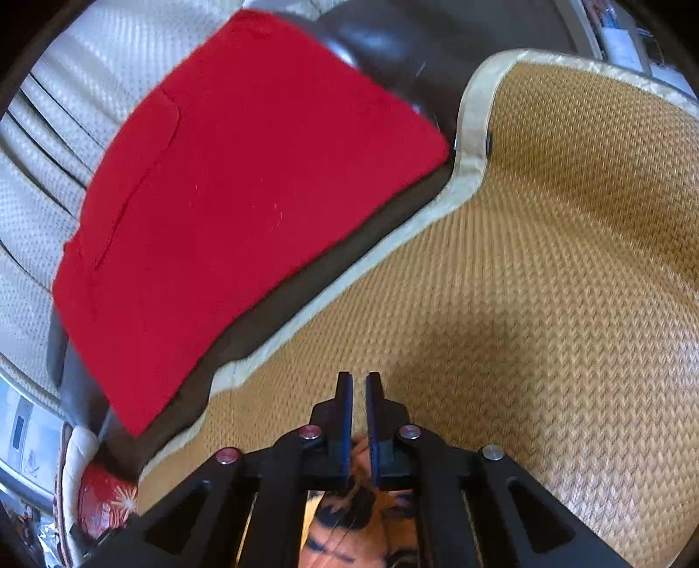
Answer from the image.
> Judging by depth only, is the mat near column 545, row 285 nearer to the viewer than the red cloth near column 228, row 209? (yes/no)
Yes
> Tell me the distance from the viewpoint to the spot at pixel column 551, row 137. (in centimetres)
20.8 centimetres
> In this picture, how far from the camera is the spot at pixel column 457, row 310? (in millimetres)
246 millimetres
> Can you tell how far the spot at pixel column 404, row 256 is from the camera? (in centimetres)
33.1 centimetres
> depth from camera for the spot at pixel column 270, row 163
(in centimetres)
34.0 centimetres
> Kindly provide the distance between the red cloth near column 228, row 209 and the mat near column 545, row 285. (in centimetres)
41.6 centimetres
